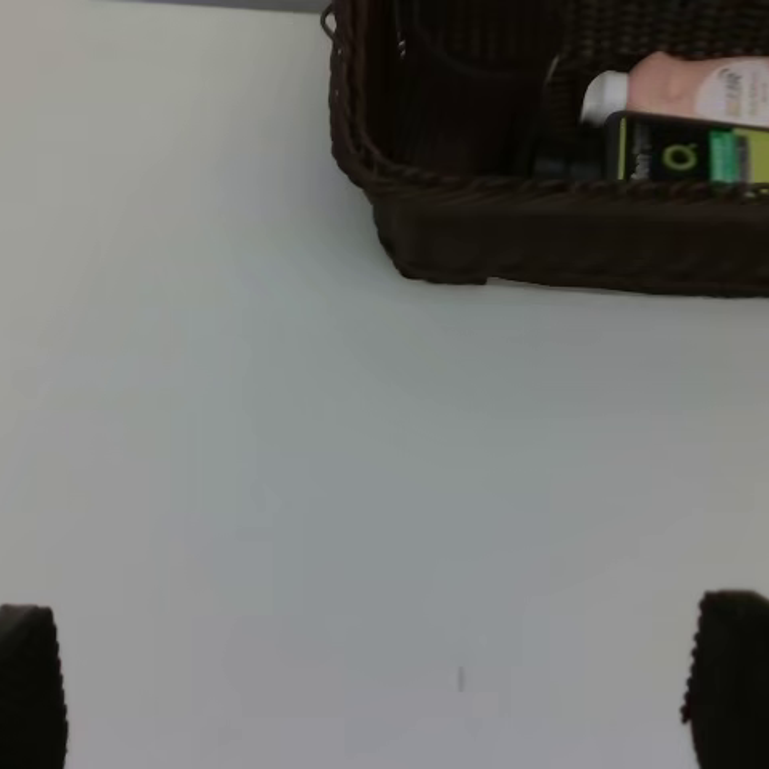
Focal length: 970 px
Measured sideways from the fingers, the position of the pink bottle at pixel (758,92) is 20 centimetres to the right.
